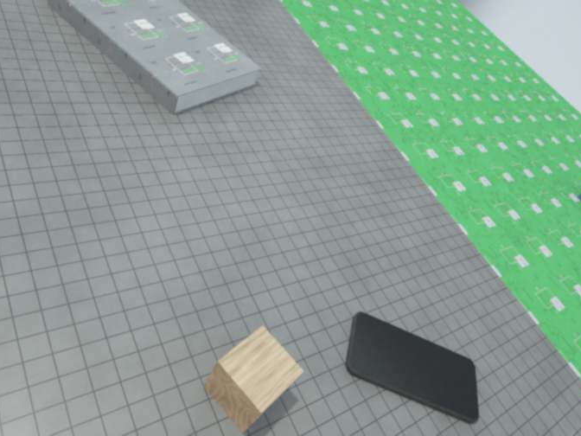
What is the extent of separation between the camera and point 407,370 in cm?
43.4

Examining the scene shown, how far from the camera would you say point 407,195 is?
0.635 metres

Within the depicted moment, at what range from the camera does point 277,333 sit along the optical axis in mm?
418

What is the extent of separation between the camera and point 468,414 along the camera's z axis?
42.6 cm

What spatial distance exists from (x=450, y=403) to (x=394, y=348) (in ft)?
0.235

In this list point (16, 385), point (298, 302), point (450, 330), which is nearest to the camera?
point (16, 385)

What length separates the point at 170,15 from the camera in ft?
2.130

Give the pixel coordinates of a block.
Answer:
(252, 378)

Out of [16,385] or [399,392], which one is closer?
[16,385]

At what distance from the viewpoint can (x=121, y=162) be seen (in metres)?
0.482

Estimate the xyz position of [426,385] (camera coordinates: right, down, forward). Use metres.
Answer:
(0.131, 0.162, 0.431)

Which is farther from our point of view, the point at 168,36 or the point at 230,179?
the point at 168,36

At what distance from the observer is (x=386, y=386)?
0.416 metres

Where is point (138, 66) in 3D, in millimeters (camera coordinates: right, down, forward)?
(-182, -182, 555)

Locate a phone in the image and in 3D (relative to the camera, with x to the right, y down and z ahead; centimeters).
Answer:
(412, 368), at (12.0, 14.7, 43.8)

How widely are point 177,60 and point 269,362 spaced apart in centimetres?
41.3

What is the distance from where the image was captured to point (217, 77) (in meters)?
0.594

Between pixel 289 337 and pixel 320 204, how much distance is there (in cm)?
18.8

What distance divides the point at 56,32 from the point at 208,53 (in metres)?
0.184
